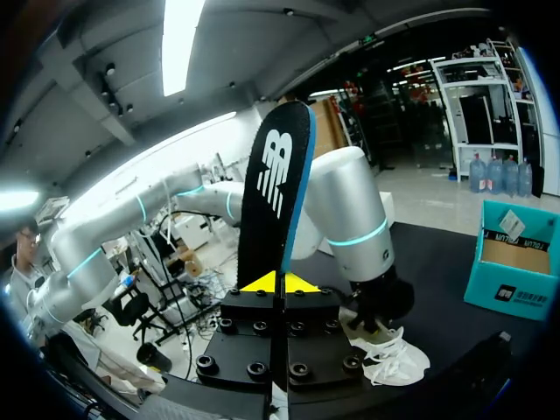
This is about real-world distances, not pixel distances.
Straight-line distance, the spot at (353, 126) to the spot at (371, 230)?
352.3 cm
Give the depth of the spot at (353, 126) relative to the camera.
312.6 cm
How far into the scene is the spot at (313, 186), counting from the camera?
22.8 cm
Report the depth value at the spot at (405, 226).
65.6 cm
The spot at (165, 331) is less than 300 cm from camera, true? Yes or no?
yes
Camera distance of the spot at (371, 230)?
22.3 cm
